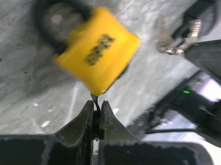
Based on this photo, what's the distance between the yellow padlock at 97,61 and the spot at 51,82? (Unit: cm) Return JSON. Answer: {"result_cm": 5}
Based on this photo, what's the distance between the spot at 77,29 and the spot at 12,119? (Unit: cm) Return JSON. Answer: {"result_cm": 8}
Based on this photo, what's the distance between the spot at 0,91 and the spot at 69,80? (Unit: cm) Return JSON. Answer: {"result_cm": 5}
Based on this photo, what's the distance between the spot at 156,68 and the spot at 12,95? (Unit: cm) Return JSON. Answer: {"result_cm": 20}
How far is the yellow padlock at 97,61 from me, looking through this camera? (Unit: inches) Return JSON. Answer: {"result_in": 4}
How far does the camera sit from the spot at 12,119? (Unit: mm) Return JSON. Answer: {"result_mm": 133}
